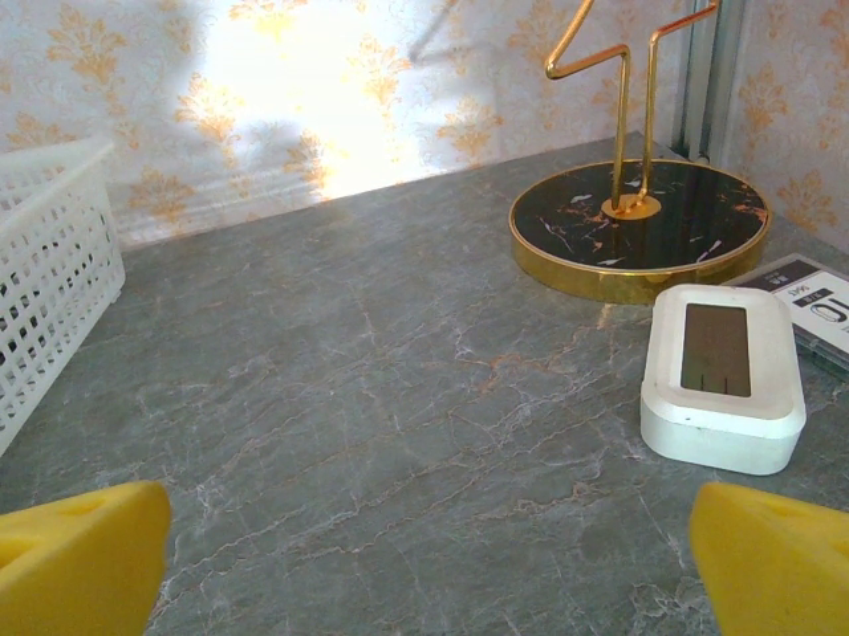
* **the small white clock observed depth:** 0.190 m
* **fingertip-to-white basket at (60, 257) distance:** 0.317 m
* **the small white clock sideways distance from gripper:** 0.108 m right
